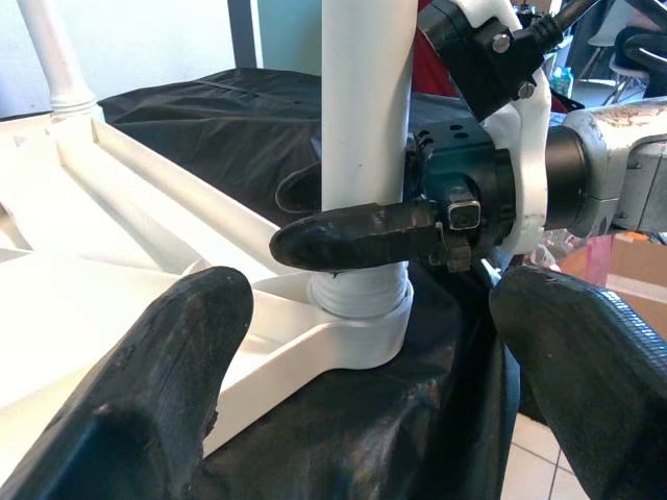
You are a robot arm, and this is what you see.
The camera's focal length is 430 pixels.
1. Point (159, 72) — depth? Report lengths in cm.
73.9 centimetres
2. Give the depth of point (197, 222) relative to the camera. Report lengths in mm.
311 millimetres
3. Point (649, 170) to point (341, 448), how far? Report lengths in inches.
6.8 inches
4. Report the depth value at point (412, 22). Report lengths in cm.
15.0 centimetres
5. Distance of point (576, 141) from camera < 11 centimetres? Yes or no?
No
